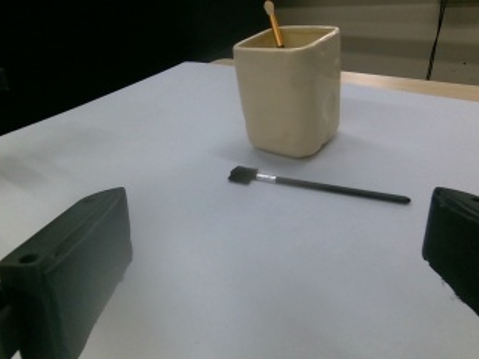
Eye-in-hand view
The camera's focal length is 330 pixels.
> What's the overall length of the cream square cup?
13.5 cm
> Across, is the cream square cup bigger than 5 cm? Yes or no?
yes
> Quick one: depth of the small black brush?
32.1 cm
